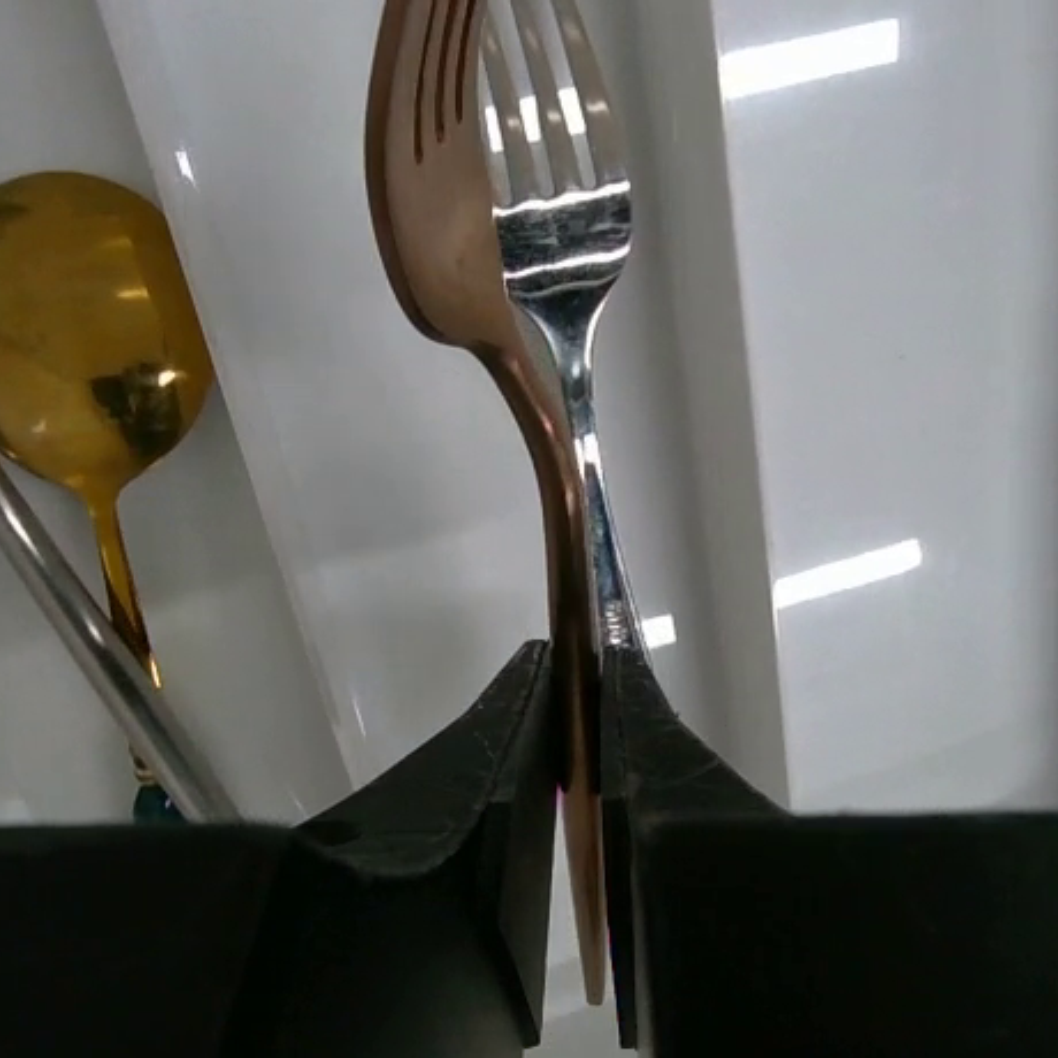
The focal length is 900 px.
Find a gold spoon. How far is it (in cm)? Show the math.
Pixel: (67, 339)
Endpoints: (11, 457), (205, 392)
Apparent span = √((205 - 11)² + (457 - 392)²) = 205 px
True span ≈ 3.0 cm
Distance from the camera = focal length × true span / apparent span = 900 × 3.0 / 205 = 13.2 cm
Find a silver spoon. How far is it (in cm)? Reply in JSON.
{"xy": [5, 518], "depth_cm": 14.1}
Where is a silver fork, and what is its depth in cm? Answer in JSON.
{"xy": [564, 231], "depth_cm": 14.6}
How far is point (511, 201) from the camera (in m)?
0.143
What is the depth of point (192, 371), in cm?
14.4
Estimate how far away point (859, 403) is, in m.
0.192
